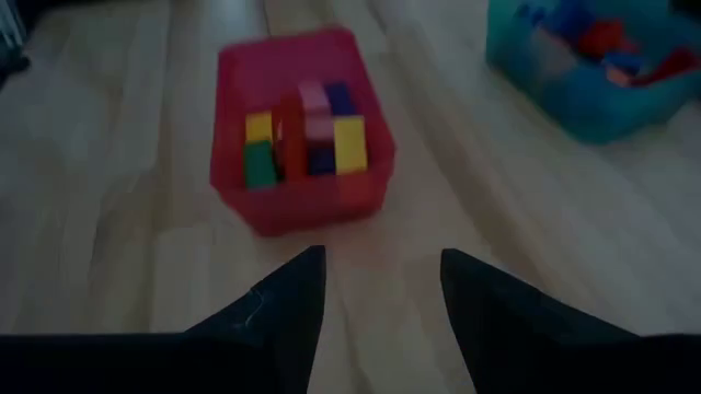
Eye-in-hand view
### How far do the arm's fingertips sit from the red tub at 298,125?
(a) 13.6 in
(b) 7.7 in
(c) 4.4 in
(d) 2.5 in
b

